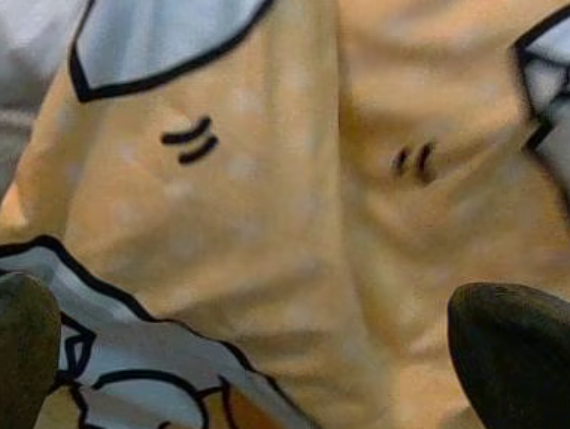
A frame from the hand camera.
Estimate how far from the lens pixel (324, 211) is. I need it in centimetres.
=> 29.2 cm
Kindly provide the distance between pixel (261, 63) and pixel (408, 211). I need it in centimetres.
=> 10.2 cm
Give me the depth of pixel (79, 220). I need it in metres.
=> 0.270 m
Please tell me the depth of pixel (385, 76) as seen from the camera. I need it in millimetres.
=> 281 mm
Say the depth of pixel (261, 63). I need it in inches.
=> 10.7 in
